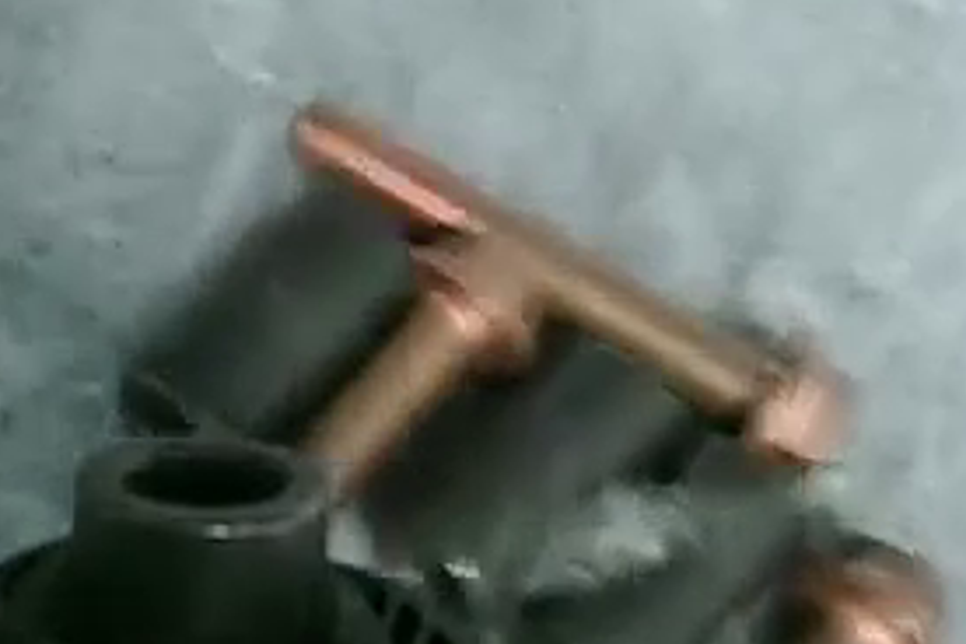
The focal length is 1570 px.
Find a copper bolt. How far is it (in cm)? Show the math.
Position in the image: (782, 400)
Endpoints: (291, 143), (842, 434)
Size in the image = √((842 - 291)² + (434 - 143)²) = 623 px
True size ≈ 7.6 cm
Depth = focal length · true size / size in the image = 1570 · 7.6 / 623 = 19.2 cm
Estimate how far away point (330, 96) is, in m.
0.209
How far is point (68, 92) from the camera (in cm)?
20.2
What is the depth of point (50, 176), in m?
0.195
